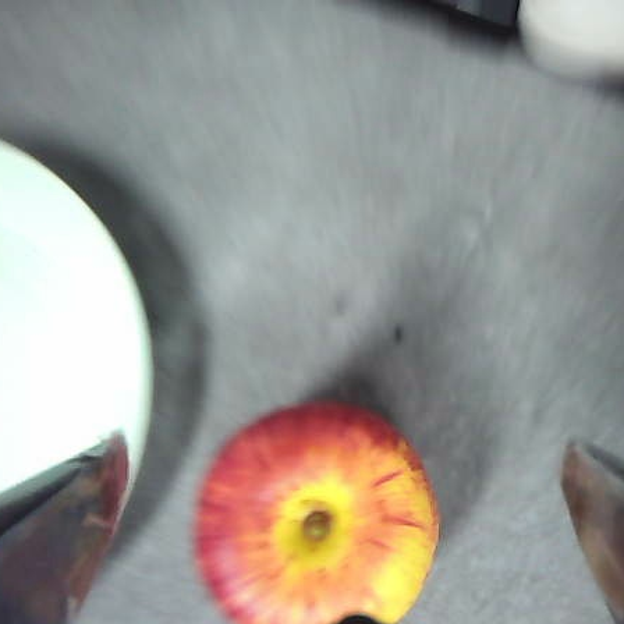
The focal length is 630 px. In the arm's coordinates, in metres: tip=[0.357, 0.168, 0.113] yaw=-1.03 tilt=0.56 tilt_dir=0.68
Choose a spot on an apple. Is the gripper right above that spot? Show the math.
Apple: pixel (316, 523)
Where the gripper would land: (358, 452)
Offset right in the image ≈ -0.012 m
Offset up in the image ≈ -0.020 m
Image right, in the arm's axes = (cos(yaw), sin(yaw)) = (cos(-1.03), sin(-1.03)) = (0.515, -0.857)
Image up, in the arm's axes = (-sin(yaw), cos(yaw)) = (0.857, 0.515)
Move = offset right × image right + offset up × image up = -0.012 × (0.515, -0.857) + (-0.020) × (0.857, 0.515) = (-0.023, 0.000) m
New position = tip + move = (0.357, 0.168) + (-0.023, 0.000) = (0.334, 0.168) m
Distance to move = √((-0.023)² + 0.000²) = 0.023 m
Lined up (within 0.02 m)? 0.023 ≥ 0.02, so no
